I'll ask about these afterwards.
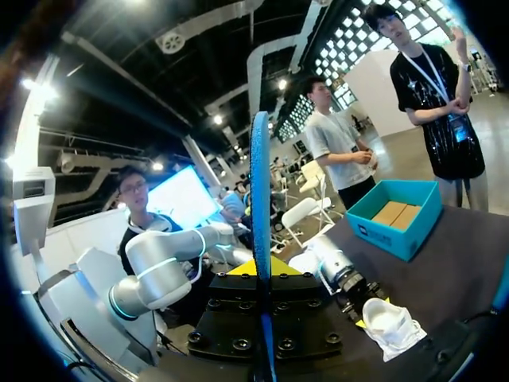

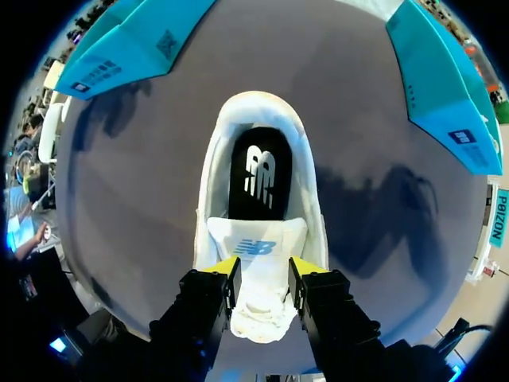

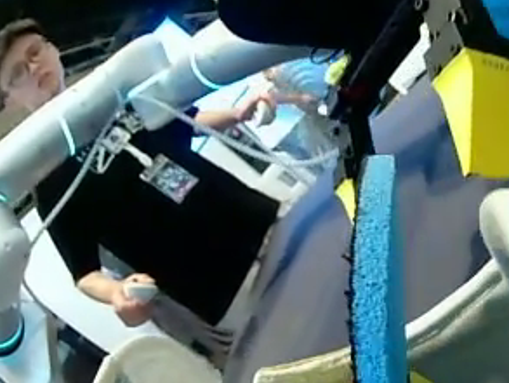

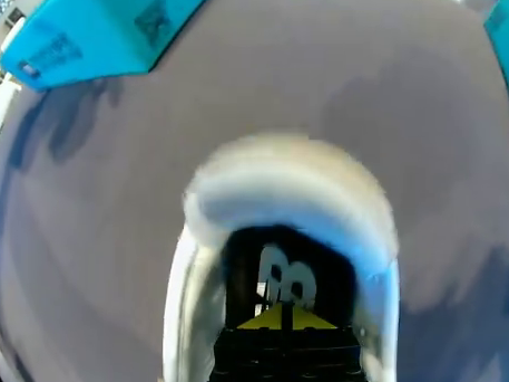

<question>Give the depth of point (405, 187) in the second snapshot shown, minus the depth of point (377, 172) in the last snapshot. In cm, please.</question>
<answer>4.5</answer>
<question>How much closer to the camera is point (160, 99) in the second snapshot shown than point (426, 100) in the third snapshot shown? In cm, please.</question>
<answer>38.0</answer>
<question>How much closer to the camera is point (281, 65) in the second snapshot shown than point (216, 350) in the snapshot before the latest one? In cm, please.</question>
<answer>283.4</answer>
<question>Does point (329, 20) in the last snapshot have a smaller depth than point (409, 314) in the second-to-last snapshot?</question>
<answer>yes</answer>
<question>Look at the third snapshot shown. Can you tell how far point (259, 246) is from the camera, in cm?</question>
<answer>93.2</answer>
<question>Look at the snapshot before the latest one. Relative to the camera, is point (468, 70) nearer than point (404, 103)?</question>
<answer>yes</answer>
